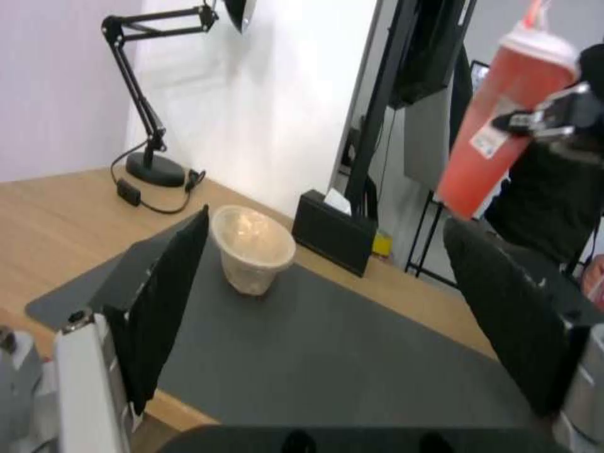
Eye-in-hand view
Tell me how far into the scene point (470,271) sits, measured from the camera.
From the viewpoint of this photo, point (470,271) is 11.4 centimetres away.
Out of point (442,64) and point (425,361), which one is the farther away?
Out of point (442,64) and point (425,361), the one further from the camera is point (442,64).
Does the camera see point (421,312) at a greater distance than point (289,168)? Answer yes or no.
no
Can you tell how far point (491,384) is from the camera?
In camera coordinates, point (491,384) has a depth of 55.6 centimetres.
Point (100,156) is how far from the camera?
From where the picture was taken, point (100,156) is about 101.2 centimetres away.
